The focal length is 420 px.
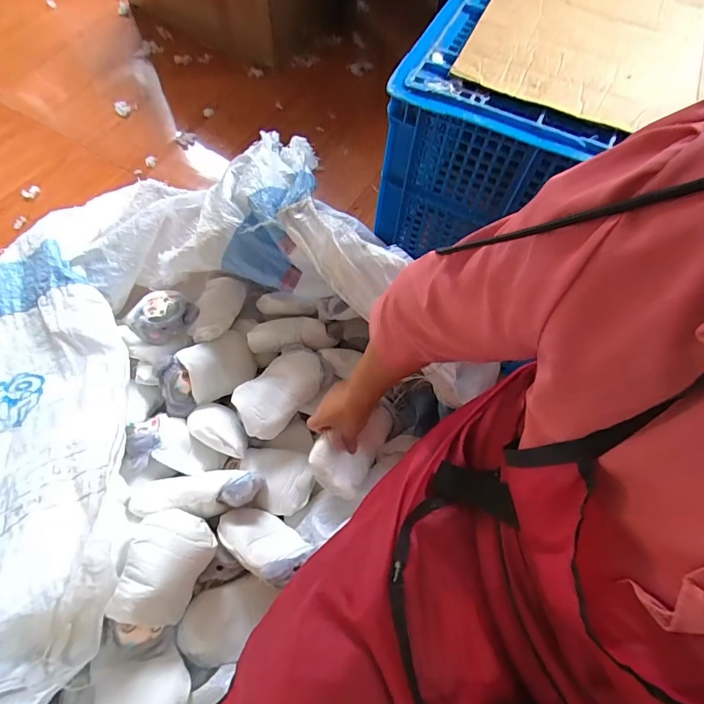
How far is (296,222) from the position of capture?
0.621 metres

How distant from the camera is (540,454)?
0.903 feet

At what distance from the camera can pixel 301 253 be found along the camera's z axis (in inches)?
25.30

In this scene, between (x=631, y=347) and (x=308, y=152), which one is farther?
(x=308, y=152)

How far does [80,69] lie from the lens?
137.7 cm

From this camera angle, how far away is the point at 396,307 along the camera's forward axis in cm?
44.6

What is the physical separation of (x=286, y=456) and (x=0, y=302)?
1.853 ft

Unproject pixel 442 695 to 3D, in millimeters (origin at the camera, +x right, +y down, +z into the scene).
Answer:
(74, 282, 342)

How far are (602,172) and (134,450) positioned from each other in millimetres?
711

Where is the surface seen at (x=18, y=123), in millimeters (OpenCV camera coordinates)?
(-910, -624, 1137)

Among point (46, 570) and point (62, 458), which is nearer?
point (46, 570)

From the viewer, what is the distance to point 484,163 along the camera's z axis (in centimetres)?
55.9

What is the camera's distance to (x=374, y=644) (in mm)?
335

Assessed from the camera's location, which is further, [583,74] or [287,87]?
[287,87]

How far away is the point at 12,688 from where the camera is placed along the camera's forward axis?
1.561ft

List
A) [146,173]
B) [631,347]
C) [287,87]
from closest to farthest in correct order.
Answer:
[631,347]
[146,173]
[287,87]

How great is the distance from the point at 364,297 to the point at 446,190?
0.211 m

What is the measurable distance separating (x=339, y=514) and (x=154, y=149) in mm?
1114

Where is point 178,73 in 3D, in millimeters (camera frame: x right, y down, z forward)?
(-553, -887, 1328)

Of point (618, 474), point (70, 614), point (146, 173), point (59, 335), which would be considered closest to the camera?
point (618, 474)

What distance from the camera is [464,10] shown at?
1.958ft

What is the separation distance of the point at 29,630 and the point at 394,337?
0.534 metres

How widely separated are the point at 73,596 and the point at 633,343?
61.3 cm
